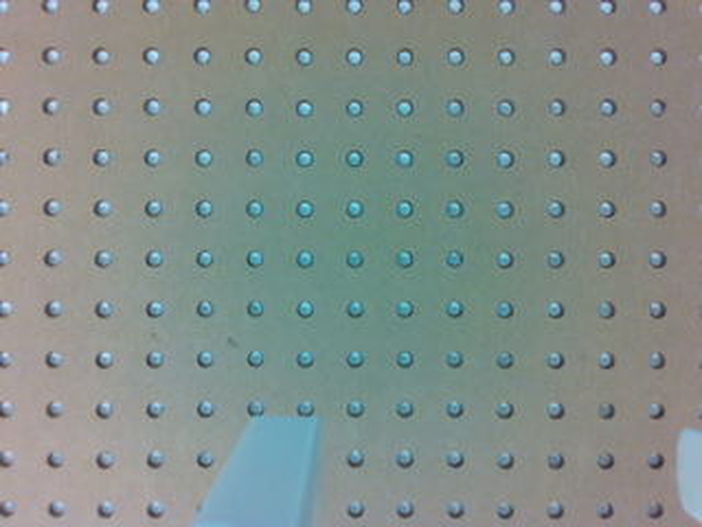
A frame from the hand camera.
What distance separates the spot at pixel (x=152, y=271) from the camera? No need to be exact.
About 13 in.

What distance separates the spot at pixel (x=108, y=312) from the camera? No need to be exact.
About 13 in.

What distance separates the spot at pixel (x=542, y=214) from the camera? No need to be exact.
About 13 in.

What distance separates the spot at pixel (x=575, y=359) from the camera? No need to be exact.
About 14 in.

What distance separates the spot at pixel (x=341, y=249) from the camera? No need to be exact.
About 13 in.

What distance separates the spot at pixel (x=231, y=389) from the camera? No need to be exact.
About 14 in.

